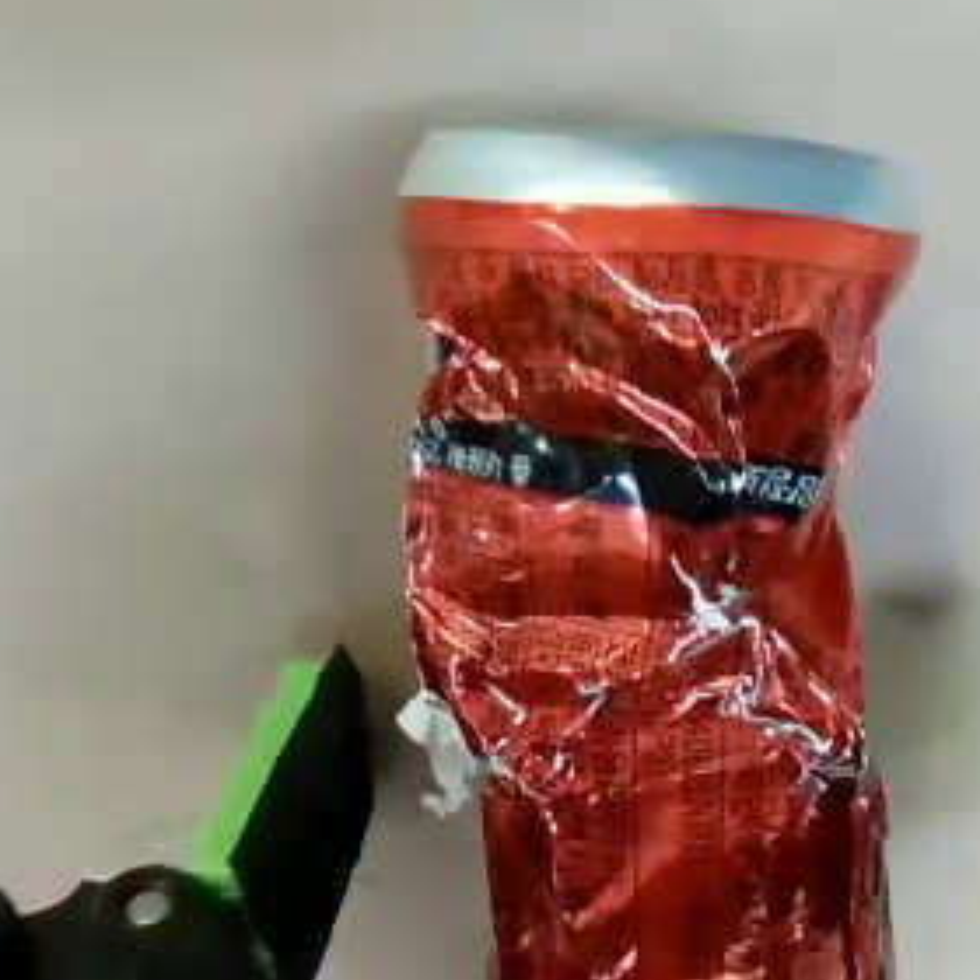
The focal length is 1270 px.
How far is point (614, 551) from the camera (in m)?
0.115
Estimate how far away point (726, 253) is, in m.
0.112
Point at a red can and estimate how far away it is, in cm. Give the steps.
Location: (663, 677)
Edge pixels: (409, 618), (857, 627)
Size in pixels = sqrt((857 - 409)**2 + (627 - 618)**2) = 448 px
Physical size ~ 4.4 cm
Distance = focal length * physical size / size in pixels = 1270 * 4.4 / 448 = 12.5 cm
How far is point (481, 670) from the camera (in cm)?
11.8
